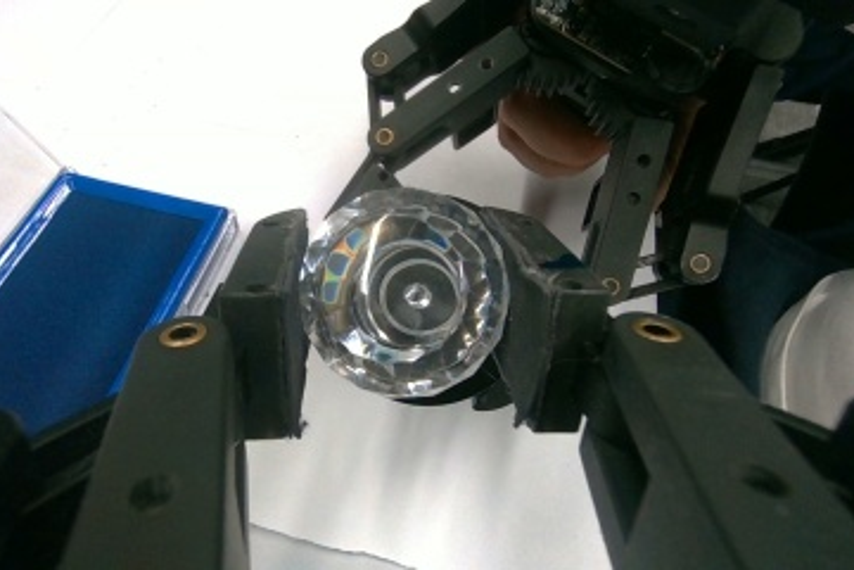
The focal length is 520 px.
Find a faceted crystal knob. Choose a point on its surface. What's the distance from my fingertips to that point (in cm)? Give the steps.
Where the fingertips would meet: pixel (388, 263), depth ~ 10.8 cm
Faceted crystal knob: pixel (402, 279), depth ~ 9.2 cm
Ahead = object depth - fingertip depth = 9.2 - 10.8 = -1.6 cm
Right of the fingertips ~ 0.2 cm
Down from the fingertips ~ 0.3 cm
Straight-line distance = sqrt(ahead**2 + right**2 + down**2) = sqrt((-1.6)**2 + 0.2**2 + 0.3**2) = 1.6 cm
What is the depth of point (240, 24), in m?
0.333
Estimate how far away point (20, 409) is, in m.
0.181
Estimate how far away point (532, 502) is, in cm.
18.2
